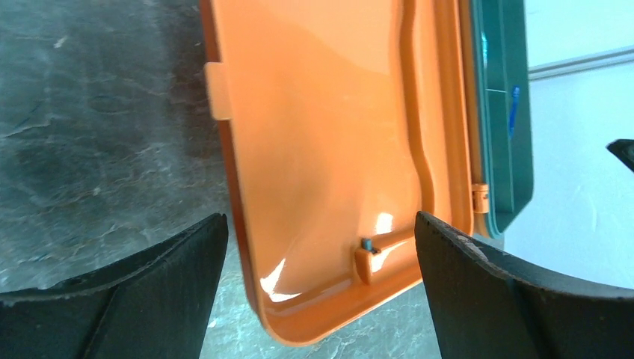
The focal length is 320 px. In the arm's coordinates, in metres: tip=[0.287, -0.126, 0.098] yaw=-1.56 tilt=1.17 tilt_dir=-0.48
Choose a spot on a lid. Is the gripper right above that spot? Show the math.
Lid: pixel (333, 72)
Going straight down, the gripper lands at: (297, 219)
Offset right in the image ~ 0.019 m
Offset up in the image ~ 0.077 m
Image right, in the arm's axes = (cos(yaw), sin(yaw)) = (cos(-1.56), sin(-1.56)) = (0.011, -1.000)
Image up, in the arm's axes = (-sin(yaw), cos(yaw)) = (1.000, 0.011)
Move = offset right * image right + offset up * image up = 0.019 * (0.011, -1.000) + 0.077 * (1.000, 0.011) = (0.077, -0.018) m
New position = tip + move = (0.287, -0.126) + (0.077, -0.018) = (0.364, -0.144) m
Distance to move = sqrt(0.077**2 + (-0.018)**2) = 0.079 m
Lined up (within 0.02 m)? 0.079 >= 0.02, so no
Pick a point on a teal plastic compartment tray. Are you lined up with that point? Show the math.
Teal plastic compartment tray: pixel (498, 22)
Going straight down, the gripper lands at: (297, 219)
Offset right in the image ~ 0.225 m
Offset up in the image ~ 0.180 m
Image right, in the arm's axes = (cos(yaw), sin(yaw)) = (cos(-1.56), sin(-1.56)) = (0.011, -1.000)
Image up, in the arm's axes = (-sin(yaw), cos(yaw)) = (1.000, 0.011)
Move = offset right * image right + offset up * image up = 0.225 * (0.011, -1.000) + 0.180 * (1.000, 0.011) = (0.182, -0.223) m
New position = tip + move = (0.287, -0.126) + (0.182, -0.223) = (0.469, -0.349) m
Distance to move = sqrt(0.182**2 + (-0.223)**2) = 0.288 m
Lined up (within 0.02 m)? 0.288 >= 0.02, so no
